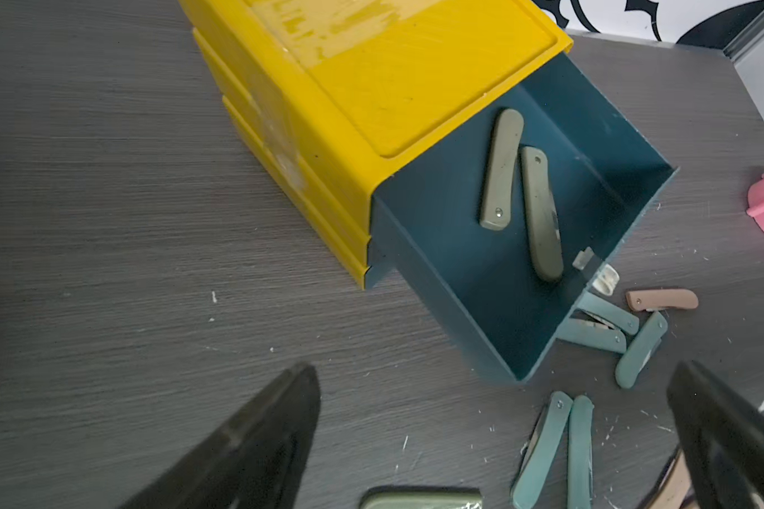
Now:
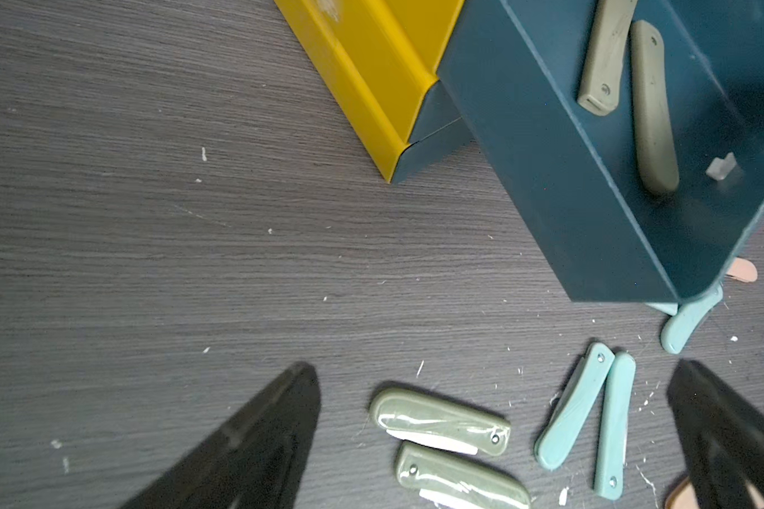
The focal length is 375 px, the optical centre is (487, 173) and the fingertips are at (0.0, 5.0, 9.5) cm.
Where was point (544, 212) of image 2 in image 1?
[449, 324]
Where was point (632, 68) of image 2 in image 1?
[523, 185]
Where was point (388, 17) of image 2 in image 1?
[334, 198]
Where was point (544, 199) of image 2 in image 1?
[446, 316]
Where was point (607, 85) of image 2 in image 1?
[500, 207]
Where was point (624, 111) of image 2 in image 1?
[518, 221]
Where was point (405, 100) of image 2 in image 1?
[357, 244]
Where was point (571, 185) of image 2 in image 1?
[453, 311]
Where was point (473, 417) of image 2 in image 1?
[449, 500]
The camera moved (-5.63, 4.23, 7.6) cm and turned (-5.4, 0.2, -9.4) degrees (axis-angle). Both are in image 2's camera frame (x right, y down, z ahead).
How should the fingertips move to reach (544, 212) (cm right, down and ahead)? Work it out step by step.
Same point in image 1: (449, 324)
Lens distortion: small
Without the rotation = (449, 324) rotated by (5.4, -0.2, 9.4) degrees = (428, 277)
Parallax in x = 428 - 544 = -116 px
Pixels from centre = 428 - 487 = -59 px
Depth = (focal length * move right - pixels from centre * move ahead) / parallax = (375 * (-5.63) - (-59) * 7.6) / (-116) = (-2111.25 - (-448.4)) / (-116) = -1662.85 / (-116) = 14.3 cm
Right of the camera = (x - centre x) * depth / focal length = (544 - 487) * 14.3 / 375 = 2.2 cm
Down from the camera = (y - centre y) * depth / focal length = (212 - 173) * 14.3 / 375 = 1.5 cm
From the fingertips = (right, down, depth) - fingertips = (2.2, 1.5, 14.3) - (0.0, 5.0, 9.5) = (2.2, -3.5, 4.8) cm
Would the fingertips close on that exact spot? no
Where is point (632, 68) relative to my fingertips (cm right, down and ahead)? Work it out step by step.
Same point in image 1: (523, 185)
Lens distortion: small
Without the rotation = (523, 185) rotated by (5.4, -0.2, 9.4) degrees = (522, 155)
Parallax in x = 522 - 632 = -110 px
Pixels from centre = 522 - 487 = 35 px
Depth = (focal length * move right - pixels from centre * move ahead) / parallax = (375 * (-5.63) - 35 * 7.6) / (-110) = (-2111.25 - 266) / (-110) = -2377.25 / (-110) = 21.6 cm
Right of the camera: about 8.3 cm
Down from the camera: about -5.6 cm
From the fingertips = (right, down, depth) - fingertips = (8.3, -5.6, 21.6) - (0.0, 5.0, 9.5) = (8.3, -10.6, 12.1) cm
Would the fingertips close on that exact spot? no
